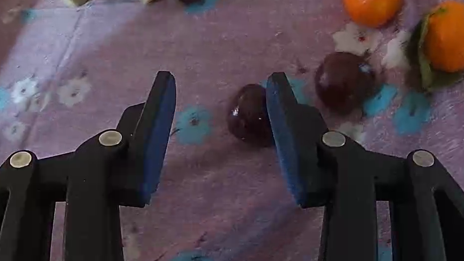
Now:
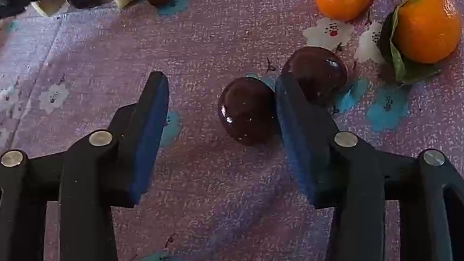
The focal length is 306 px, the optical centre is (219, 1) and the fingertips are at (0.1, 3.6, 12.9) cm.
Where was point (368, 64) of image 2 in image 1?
[395, 70]
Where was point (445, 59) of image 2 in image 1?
out of view
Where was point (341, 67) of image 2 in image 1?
[371, 73]
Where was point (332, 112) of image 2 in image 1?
[360, 116]
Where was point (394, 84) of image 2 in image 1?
[420, 91]
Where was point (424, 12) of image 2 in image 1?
[450, 23]
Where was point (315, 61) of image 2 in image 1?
[347, 65]
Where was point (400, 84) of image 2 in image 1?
[425, 91]
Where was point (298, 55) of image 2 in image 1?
[331, 59]
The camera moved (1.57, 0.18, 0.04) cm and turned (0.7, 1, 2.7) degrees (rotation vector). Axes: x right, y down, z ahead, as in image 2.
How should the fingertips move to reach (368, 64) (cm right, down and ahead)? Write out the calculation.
Same point in image 1: (395, 70)
Lens distortion: too large to triangulate
Depth ≈ 12.8 cm
Right of the camera ≈ 6.9 cm
Down from the camera ≈ 2.9 cm
Offset = (right, down, depth) − fingertips = (6.9, 2.9, 12.8) − (0.1, 3.6, 12.9) = (6.8, -0.7, -0.1) cm
If I closed now, would that point be between the fingertips? no
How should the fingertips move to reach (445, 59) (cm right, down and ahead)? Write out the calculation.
Same point in image 1: out of view, so can't triangulate
Depth ≈ 11.7 cm
Right of the camera ≈ 11.0 cm
Down from the camera ≈ 2.8 cm
Offset = (right, down, depth) − fingertips = (11.0, 2.8, 11.7) − (0.1, 3.6, 12.9) = (10.9, -0.8, -1.2) cm
If I closed now, would that point be between the fingertips? no
